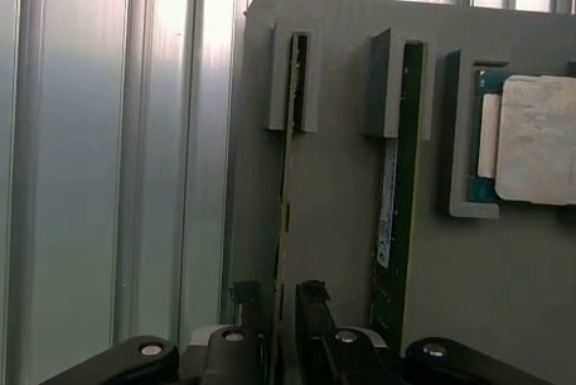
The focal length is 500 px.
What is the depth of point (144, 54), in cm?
18.3
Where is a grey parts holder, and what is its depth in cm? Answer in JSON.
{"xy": [337, 198], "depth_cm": 17.8}
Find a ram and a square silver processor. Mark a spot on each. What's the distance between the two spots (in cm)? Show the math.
Ram: at (284, 186), depth ≈ 16.0 cm
Square silver processor: at (553, 138), depth ≈ 16.7 cm
Difference across the image ≈ 9.3 cm
Depth difference = 16.7 − 16.0 = 0.7 cm
Total distance = √(difference across the image² + depth difference²) = √(9.3² + 0.7²) = 9.3 cm
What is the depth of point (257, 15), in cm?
17.9
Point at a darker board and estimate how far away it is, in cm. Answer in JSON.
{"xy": [390, 198], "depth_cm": 16.6}
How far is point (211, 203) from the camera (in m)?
0.18
